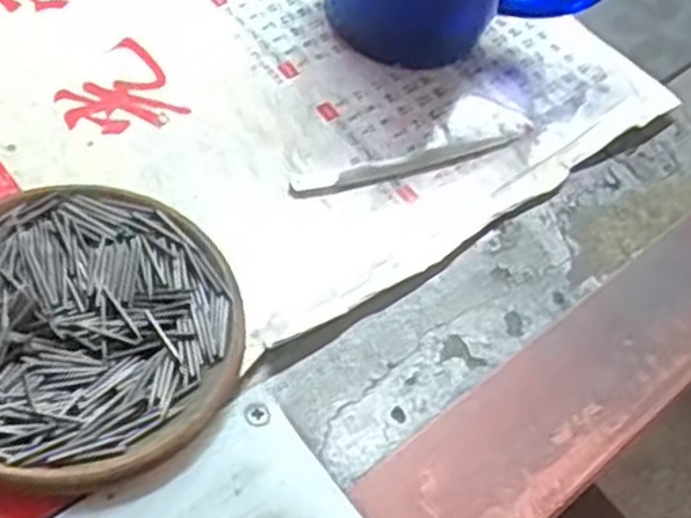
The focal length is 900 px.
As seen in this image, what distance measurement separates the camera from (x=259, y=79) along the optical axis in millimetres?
398

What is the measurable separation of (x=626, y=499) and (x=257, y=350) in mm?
816

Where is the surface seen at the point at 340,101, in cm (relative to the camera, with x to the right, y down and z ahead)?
(-0.2, -7.0, 39.8)

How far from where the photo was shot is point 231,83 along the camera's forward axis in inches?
15.48

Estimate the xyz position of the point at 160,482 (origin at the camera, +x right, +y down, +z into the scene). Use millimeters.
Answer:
(-59, 71, 284)

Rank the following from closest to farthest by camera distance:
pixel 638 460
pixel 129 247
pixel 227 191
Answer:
pixel 129 247, pixel 227 191, pixel 638 460

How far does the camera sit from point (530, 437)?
324mm

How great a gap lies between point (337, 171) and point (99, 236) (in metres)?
0.102

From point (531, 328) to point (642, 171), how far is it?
10.8 cm

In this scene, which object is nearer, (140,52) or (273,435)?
(273,435)

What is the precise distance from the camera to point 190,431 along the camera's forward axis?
0.285 m

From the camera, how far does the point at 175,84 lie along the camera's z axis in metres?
0.387

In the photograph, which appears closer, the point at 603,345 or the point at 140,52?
the point at 603,345

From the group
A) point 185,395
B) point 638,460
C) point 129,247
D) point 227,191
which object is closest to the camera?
point 185,395

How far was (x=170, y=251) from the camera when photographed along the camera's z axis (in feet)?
1.062

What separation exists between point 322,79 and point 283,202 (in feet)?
0.238

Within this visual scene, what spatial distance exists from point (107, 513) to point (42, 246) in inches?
3.91

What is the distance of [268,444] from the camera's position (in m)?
0.298

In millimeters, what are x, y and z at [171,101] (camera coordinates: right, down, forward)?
(-74, -68, 382)

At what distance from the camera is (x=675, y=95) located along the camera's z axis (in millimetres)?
430

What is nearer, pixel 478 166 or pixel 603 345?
pixel 603 345

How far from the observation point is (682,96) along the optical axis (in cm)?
44.1

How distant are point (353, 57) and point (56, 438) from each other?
0.223 meters
